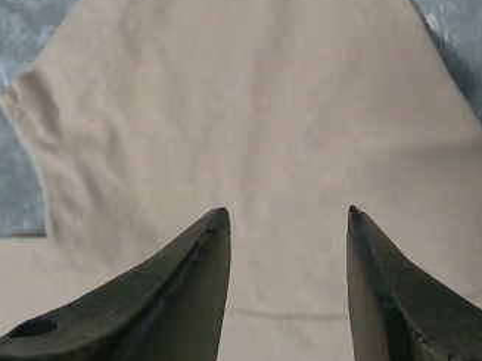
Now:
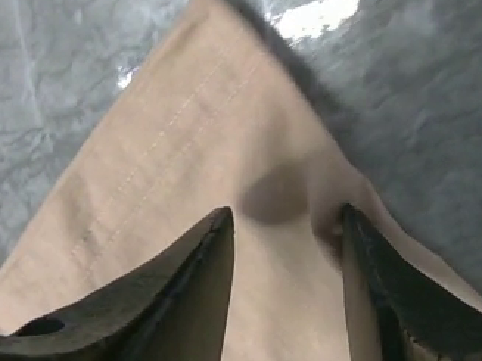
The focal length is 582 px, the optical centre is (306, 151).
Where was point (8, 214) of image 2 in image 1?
out of view
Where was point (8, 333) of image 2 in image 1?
[50, 86]
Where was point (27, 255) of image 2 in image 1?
[81, 12]
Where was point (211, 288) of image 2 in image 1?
on the gripper
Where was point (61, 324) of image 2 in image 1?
on the gripper
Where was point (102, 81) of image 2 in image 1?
out of view
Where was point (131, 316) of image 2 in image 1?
on the gripper
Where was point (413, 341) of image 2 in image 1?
on the gripper
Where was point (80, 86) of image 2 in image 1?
out of view
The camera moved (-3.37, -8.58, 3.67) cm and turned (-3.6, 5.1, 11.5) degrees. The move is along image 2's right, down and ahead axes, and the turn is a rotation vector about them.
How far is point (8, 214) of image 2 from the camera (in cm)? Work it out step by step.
Match in image 1: out of view, so can't triangulate
Depth ≈ 19.0 cm
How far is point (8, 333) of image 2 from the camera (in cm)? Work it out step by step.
Match in image 1: (50, 86)
Lens distortion: small
With the camera's turn undone = (50, 86) rotated by (3.6, -5.1, -11.5) degrees = (-28, 106)
Disparity in y = 106 - 333 = -227 px
Pixels from centre = 106 - 151 = -45 px
Depth = (focal length * move down - pixels from centre * move ahead) / disparity = (582 * (-8.58) - (-45) * 3.67) / (-227) = (-4993.56 - (-165.15)) / (-227) = -4828.41 / (-227) = 21.3 cm
